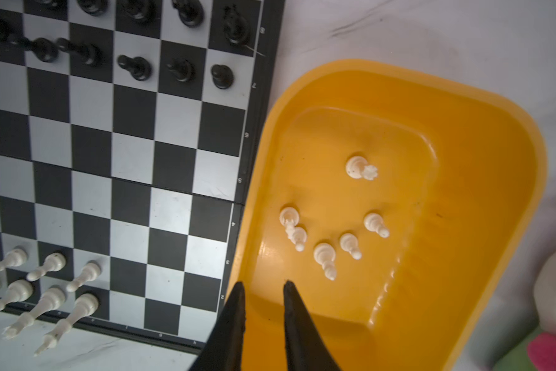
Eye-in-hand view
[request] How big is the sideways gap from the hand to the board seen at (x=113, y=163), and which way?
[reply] 124mm left, roughly.
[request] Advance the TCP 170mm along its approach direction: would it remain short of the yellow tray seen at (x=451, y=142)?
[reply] No
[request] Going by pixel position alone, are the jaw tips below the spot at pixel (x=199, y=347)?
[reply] No.
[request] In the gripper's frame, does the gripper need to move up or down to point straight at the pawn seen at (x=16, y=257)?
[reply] Move the gripper down.
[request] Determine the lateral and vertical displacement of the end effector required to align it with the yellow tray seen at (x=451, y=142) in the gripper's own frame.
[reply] Move 147mm right and 36mm up.
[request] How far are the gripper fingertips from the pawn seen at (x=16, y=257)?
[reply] 251mm, roughly.
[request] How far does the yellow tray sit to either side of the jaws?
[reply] It comes to 147mm right.
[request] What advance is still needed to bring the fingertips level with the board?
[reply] The board: 102mm.
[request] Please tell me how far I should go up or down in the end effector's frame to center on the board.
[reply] Should be 16mm up.
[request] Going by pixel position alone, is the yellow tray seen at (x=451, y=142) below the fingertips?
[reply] No.
